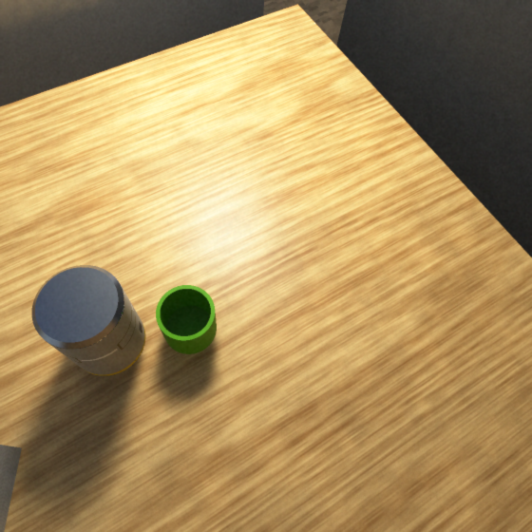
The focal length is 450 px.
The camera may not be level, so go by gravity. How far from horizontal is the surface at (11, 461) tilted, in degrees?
90

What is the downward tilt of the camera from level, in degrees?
64

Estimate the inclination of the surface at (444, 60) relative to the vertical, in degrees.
0

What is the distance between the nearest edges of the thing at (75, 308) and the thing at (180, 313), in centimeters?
1.8

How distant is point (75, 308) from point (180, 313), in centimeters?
13.2

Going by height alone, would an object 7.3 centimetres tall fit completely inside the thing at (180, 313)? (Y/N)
N

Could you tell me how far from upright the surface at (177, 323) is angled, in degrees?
90

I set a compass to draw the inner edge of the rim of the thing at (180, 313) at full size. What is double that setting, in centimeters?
4.9

